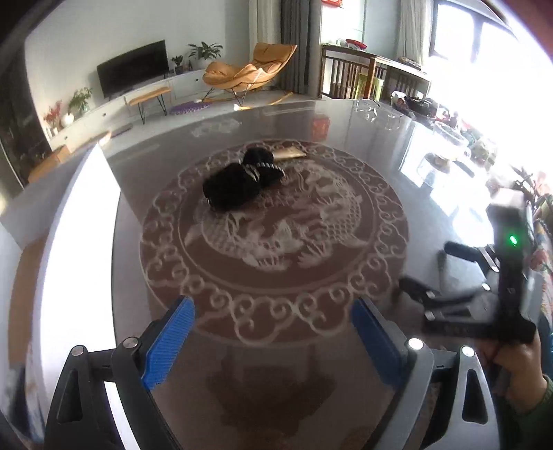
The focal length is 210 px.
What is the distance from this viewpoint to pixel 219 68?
1.590 m

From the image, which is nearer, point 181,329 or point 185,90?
point 181,329

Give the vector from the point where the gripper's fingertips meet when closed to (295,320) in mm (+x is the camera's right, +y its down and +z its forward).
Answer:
(21, 35, 46)

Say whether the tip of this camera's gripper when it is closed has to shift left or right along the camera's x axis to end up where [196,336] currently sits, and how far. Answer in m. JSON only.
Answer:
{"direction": "left", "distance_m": 0.065}

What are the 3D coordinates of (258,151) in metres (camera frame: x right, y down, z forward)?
(-0.017, -0.116, 0.262)

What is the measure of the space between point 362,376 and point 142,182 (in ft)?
1.295

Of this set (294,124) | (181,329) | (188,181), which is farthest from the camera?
(294,124)

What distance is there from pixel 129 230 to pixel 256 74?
1847mm

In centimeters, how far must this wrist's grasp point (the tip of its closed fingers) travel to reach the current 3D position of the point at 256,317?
6.0

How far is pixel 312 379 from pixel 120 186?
397 mm

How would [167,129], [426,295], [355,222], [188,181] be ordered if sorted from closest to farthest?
[426,295]
[355,222]
[188,181]
[167,129]

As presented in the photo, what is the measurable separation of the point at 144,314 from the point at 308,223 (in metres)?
0.203

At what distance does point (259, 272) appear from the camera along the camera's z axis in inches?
8.09

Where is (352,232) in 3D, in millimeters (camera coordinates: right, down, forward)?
(94, -10, 235)

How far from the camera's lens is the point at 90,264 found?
0.154 metres

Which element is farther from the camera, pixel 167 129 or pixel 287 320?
pixel 167 129

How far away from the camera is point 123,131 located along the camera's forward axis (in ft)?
5.839

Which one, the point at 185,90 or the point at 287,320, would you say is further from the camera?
the point at 185,90

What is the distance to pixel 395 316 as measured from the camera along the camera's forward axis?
0.173 metres

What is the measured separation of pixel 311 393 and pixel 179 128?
544mm

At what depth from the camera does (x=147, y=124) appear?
1.802 meters

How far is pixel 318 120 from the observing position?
1.430 feet

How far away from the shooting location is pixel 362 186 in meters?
0.288

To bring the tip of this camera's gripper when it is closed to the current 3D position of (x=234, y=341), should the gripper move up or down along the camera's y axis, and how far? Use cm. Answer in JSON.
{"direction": "down", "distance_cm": 5.1}

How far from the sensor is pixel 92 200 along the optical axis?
0.182m

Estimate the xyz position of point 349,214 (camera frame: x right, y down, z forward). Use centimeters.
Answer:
(9.9, -3.3, 25.3)

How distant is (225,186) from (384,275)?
204 millimetres
